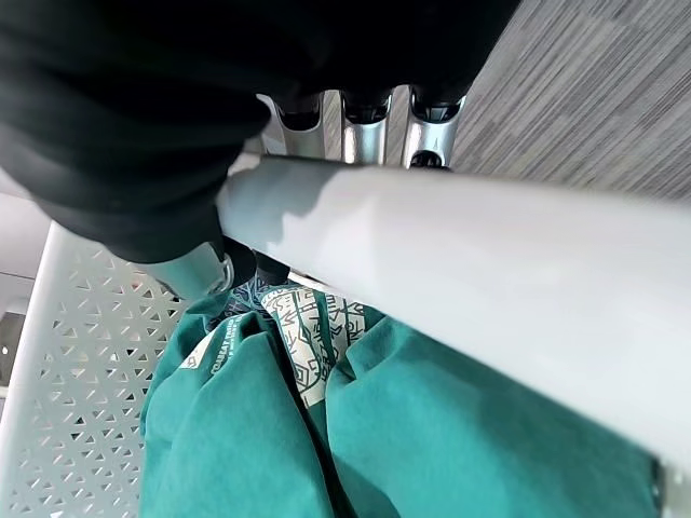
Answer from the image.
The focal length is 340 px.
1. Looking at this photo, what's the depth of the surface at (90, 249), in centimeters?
The distance between the lens and the surface at (90, 249) is 18 cm.
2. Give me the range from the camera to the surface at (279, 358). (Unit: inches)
The camera is separated from the surface at (279, 358) by 6 in.
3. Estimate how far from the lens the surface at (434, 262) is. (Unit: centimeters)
The depth of the surface at (434, 262) is 7 cm.
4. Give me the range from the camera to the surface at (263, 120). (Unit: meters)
The surface at (263, 120) appears at a camera distance of 0.07 m.
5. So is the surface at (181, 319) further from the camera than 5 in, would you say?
Yes.
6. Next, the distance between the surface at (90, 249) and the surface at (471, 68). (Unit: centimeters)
The 3D distance between the surface at (90, 249) and the surface at (471, 68) comes to 19 cm.
